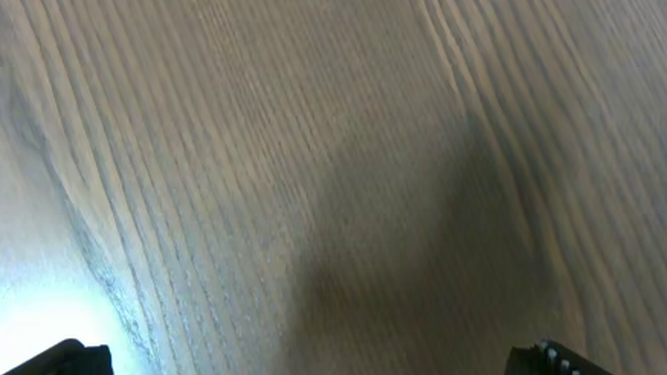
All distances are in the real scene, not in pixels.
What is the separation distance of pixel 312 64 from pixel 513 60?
0.110m

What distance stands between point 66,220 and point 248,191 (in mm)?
81

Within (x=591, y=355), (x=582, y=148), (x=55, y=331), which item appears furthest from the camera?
(x=582, y=148)

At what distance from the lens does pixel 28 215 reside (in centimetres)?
21.2

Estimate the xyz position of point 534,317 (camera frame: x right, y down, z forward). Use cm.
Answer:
(9.9, 6.4, 24.7)

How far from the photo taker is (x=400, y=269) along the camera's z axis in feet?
0.782

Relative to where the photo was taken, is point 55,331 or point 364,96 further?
point 364,96

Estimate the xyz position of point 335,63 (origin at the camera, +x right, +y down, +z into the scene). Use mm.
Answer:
(0, -63, 252)

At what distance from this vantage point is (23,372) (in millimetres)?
75

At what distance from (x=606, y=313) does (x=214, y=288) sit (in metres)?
0.196

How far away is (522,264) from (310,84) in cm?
13.9

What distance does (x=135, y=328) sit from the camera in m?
0.212

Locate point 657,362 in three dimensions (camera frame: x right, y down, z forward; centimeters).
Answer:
(16.4, 8.9, 25.5)

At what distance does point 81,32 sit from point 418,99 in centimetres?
16.8

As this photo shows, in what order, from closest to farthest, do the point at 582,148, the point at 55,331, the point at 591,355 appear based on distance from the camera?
the point at 55,331 → the point at 591,355 → the point at 582,148

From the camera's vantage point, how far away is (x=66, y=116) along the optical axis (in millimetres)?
222

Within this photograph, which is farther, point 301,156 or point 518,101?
point 518,101

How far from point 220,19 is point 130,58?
0.048 meters

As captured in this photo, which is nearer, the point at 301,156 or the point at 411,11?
the point at 301,156

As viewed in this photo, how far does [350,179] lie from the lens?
24.2cm

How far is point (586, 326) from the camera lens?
9.88 inches

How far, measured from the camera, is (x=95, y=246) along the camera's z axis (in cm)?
21.5

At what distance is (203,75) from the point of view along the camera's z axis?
0.238 meters
